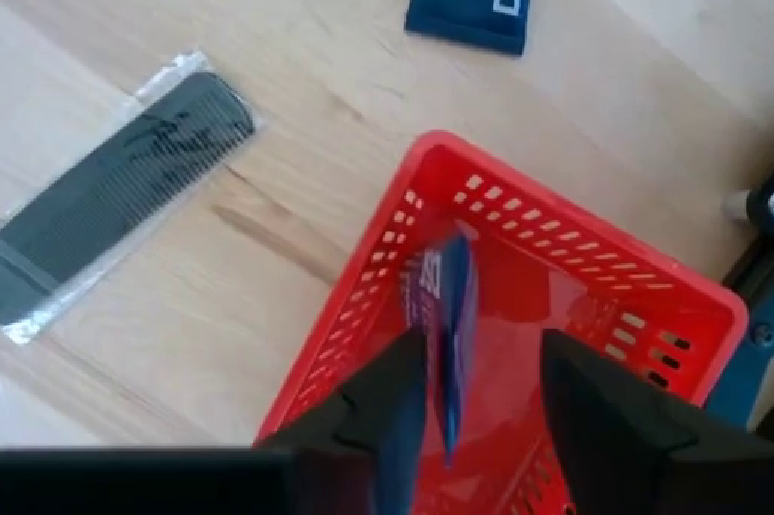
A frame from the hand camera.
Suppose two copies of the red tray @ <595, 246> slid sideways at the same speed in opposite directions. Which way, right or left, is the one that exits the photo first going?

right

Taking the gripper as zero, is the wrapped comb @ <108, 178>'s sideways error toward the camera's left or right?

left

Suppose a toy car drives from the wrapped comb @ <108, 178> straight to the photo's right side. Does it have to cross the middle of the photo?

yes

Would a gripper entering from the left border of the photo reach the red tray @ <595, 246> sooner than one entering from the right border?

no

